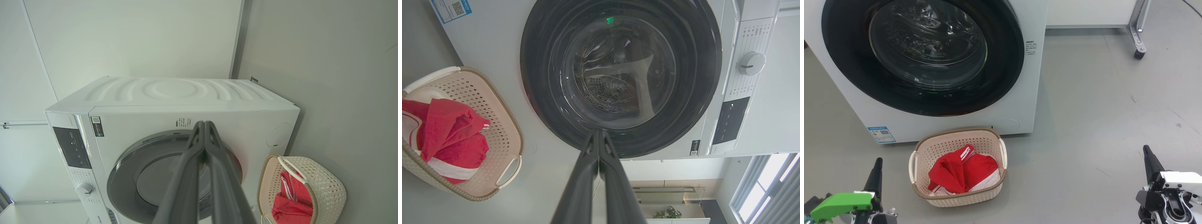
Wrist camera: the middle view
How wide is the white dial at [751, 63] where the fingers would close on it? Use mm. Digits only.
49
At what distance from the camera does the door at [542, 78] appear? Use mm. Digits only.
372
